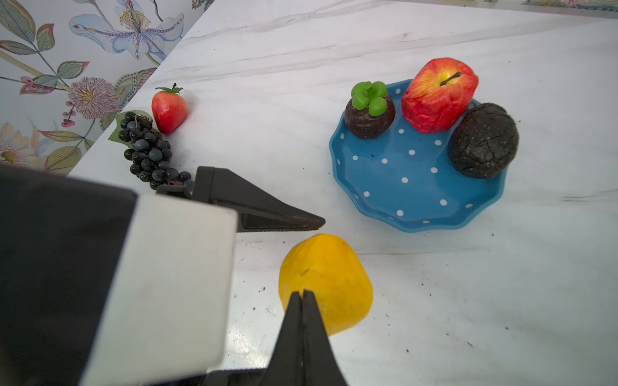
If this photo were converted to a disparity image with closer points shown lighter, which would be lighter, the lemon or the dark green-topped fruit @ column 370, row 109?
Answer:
The lemon.
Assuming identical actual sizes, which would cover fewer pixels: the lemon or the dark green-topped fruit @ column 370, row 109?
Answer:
The dark green-topped fruit.
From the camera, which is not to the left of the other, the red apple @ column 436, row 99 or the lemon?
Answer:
The red apple.
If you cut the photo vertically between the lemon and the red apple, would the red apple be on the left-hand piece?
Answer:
No.
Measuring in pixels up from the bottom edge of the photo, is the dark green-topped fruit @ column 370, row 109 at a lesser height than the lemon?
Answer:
No.
